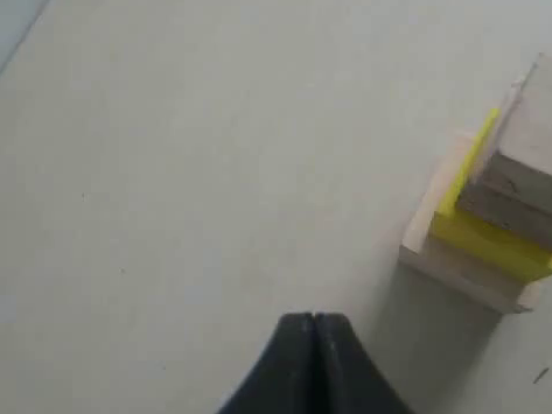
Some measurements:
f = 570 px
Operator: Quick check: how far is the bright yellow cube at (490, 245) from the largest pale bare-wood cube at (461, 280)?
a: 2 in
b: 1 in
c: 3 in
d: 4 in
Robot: c: 3 in
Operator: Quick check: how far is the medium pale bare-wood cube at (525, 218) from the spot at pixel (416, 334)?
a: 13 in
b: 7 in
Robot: b: 7 in
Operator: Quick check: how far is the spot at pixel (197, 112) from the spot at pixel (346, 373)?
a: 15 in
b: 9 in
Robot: a: 15 in
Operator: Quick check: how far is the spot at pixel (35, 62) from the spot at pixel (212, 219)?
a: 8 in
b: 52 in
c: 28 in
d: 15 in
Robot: a: 8 in
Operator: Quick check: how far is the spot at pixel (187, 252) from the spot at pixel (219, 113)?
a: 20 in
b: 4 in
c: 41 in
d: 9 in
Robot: b: 4 in
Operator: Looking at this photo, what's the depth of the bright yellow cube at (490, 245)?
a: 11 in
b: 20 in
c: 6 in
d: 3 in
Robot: a: 11 in
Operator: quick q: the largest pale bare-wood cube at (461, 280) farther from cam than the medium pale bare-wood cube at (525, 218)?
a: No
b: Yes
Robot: b: Yes
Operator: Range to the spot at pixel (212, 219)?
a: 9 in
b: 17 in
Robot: b: 17 in
